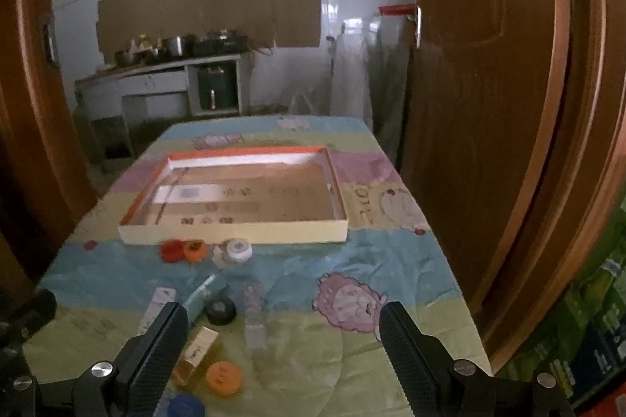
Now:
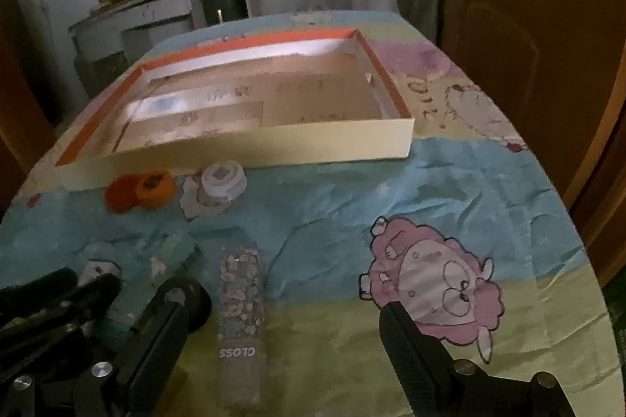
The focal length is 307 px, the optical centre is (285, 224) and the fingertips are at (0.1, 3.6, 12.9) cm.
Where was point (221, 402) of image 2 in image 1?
[246, 350]
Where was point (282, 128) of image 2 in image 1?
[272, 223]
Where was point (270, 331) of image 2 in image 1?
[268, 323]
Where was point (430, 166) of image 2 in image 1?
[359, 246]
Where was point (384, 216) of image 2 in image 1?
[328, 272]
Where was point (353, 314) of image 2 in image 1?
[309, 316]
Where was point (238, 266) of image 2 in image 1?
[253, 290]
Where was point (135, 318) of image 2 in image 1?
[194, 317]
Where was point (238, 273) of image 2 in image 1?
[254, 293]
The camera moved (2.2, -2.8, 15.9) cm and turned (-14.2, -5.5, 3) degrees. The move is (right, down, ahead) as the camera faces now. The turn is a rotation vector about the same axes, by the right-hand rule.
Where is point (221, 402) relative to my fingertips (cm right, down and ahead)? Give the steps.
Same point in image 1: (246, 350)
Lens distortion: significant, but it mostly cancels in the depth
Corrected for the turn = (246, 350) rotated by (14.2, 5.5, -3) degrees = (282, 268)
Disparity in y = 268 - 402 = -134 px
Pixels from centre = 268 - 224 = 44 px
Depth = (focal length · move down - pixels from centre · move ahead) / disparity = (307 · (-2.8) - 44 · 15.9) / (-134) = (-859.6 - 699.6) / (-134) = -1559.2 / (-134) = 11.6 cm
Right of the camera ≈ -2.8 cm
Down from the camera ≈ 7.8 cm
From the fingertips = (right, down, depth) - fingertips = (-2.8, 7.8, 11.6) - (0.1, 3.6, 12.9) = (-2.9, 4.2, -1.3) cm
Would the fingertips close on that exact spot? no
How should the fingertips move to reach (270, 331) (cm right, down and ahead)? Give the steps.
Same point in image 1: (268, 323)
Lens distortion: small
Corrected for the turn = (268, 323) rotated by (14.2, 5.5, -3) degrees = (301, 244)
Disparity in y = 244 - 331 = -87 px
Pixels from centre = 244 - 224 = 20 px
Depth = (focal length · move down - pixels from centre · move ahead) / disparity = (307 · (-2.8) - 20 · 15.9) / (-87) = (-859.6 - 318) / (-87) = -1177.6 / (-87) = 13.5 cm
Right of the camera ≈ -0.7 cm
Down from the camera ≈ 5.0 cm
From the fingertips = (right, down, depth) - fingertips = (-0.7, 5.0, 13.5) - (0.1, 3.6, 12.9) = (-0.8, 1.4, 0.6) cm
Would the fingertips close on that exact spot? maybe
